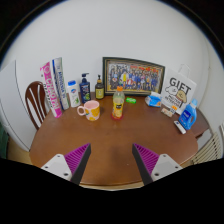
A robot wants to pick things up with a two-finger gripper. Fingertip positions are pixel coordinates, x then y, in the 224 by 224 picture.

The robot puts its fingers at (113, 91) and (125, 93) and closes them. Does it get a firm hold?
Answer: Yes

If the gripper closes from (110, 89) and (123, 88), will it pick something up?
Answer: No

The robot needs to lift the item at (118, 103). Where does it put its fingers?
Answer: [[114, 90], [125, 93]]

